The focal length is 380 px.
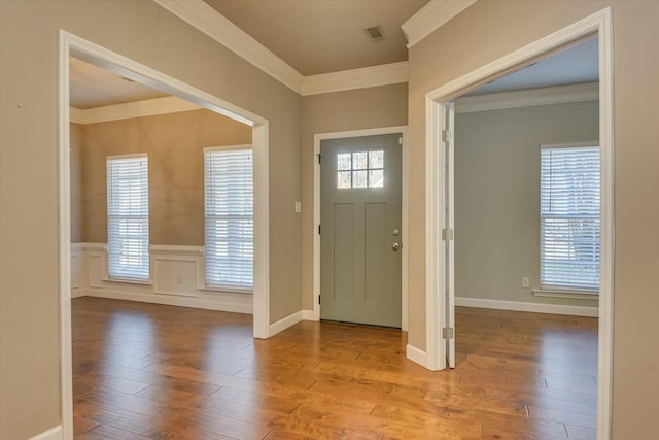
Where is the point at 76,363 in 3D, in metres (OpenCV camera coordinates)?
(-2.15, 1.21, 3.19)

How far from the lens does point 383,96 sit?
4.13m

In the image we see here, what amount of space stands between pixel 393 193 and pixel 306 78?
1.71 meters

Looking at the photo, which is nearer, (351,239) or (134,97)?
(351,239)

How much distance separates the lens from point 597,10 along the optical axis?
171 centimetres

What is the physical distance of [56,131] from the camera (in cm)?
195

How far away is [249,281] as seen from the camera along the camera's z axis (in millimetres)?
4789

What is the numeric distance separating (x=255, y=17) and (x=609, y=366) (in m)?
3.27

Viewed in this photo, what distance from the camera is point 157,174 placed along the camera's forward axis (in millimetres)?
5352

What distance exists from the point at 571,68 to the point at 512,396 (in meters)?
3.47

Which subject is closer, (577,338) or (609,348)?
(609,348)

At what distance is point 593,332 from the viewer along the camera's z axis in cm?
395

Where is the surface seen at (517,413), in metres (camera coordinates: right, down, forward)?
(1.16, 1.20, 2.32)

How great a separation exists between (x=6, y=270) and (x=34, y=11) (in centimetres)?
126

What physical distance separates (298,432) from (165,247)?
12.8 feet

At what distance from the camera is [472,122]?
16.7ft

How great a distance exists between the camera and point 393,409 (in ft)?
7.74

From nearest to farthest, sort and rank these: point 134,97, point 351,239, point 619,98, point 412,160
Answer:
point 619,98 < point 412,160 < point 351,239 < point 134,97

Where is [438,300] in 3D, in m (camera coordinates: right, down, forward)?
(0.86, 0.64, 2.97)

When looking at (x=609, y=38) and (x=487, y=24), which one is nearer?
(x=609, y=38)

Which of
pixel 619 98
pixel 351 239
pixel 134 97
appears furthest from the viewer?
pixel 134 97

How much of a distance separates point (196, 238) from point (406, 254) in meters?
2.86

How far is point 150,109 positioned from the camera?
5352 mm
